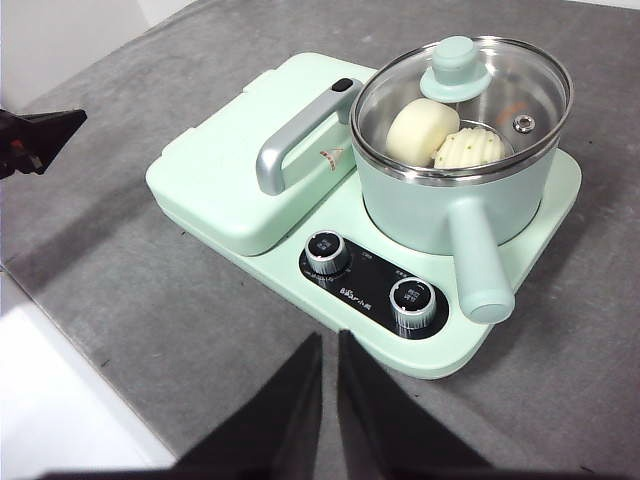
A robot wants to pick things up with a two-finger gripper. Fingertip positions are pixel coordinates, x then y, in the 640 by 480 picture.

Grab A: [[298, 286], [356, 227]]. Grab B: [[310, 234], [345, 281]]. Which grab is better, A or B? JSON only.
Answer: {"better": "B", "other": "blocked"}

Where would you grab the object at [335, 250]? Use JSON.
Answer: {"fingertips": [[299, 234], [360, 278]]}

